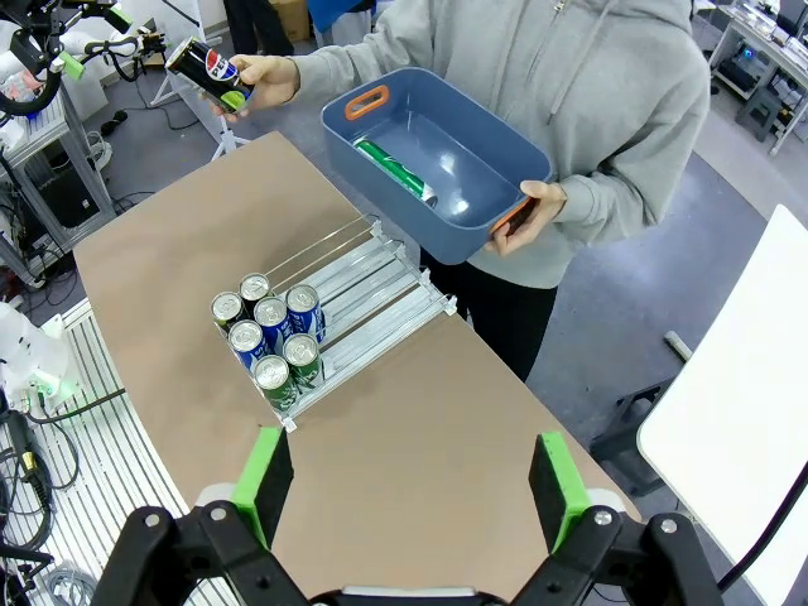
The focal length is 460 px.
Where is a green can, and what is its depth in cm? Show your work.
Location: (273, 379)
Opposite edges: (261, 391), (291, 376)
Size in pixels = √((291 − 261)² + (391 − 376)²) = 34 px
Actual size ≈ 4.8 cm
Distance = focal length × actual size ÷ size in pixels = 460 × 4.8 ÷ 34 = 64.9 cm
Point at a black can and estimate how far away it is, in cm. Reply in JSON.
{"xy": [195, 59], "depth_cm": 46.1}
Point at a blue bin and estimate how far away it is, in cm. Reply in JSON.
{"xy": [467, 154], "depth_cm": 66.1}
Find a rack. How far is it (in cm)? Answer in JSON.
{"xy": [376, 297], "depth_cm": 85.2}
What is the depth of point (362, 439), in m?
0.729
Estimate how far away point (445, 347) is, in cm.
81.6
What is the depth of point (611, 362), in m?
1.838
